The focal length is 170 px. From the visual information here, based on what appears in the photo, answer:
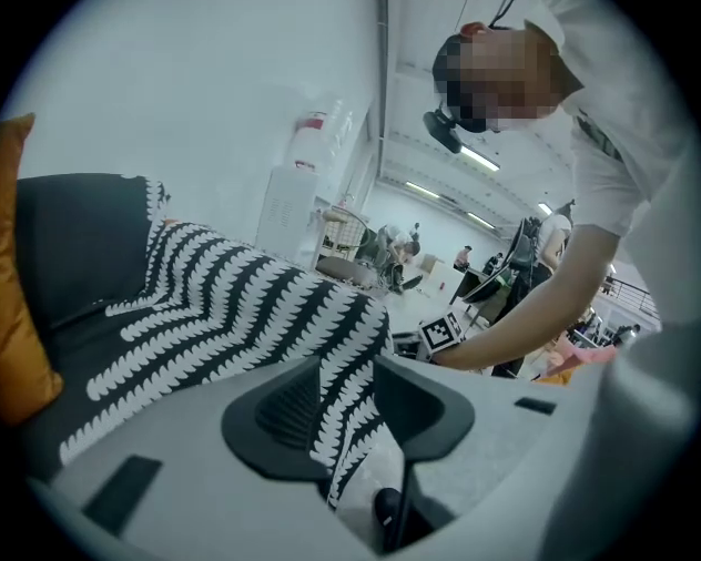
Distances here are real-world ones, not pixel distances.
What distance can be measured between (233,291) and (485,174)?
5.022 m

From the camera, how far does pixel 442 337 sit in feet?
1.028

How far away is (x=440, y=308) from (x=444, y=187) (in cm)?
454.5

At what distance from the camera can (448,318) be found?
320 mm

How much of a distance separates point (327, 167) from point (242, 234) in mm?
615

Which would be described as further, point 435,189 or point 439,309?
point 435,189

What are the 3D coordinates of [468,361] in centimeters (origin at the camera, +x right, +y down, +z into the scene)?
(23.5, 16.4, 27.8)

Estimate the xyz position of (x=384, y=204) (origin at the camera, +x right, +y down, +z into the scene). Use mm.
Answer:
(1203, -2697, 5578)

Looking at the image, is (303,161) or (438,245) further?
(438,245)

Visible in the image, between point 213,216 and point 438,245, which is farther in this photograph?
point 438,245

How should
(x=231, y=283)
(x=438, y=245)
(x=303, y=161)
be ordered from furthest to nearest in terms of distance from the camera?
1. (x=438, y=245)
2. (x=303, y=161)
3. (x=231, y=283)

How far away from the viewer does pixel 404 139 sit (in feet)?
10.053

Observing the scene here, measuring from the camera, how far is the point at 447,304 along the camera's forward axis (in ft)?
9.368

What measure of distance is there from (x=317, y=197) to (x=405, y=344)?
2.738ft

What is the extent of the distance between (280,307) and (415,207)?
6288mm

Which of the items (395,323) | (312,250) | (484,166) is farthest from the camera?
(484,166)

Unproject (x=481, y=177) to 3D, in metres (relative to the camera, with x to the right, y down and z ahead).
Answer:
(3.117, -2.412, 2.990)

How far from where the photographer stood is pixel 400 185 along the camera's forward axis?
536.8cm

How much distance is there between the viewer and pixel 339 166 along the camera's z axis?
70.03 inches

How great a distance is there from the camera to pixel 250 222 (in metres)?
0.812

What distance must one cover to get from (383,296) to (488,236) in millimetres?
6117

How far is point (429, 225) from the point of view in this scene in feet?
18.076

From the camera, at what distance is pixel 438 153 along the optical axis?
118.50 inches
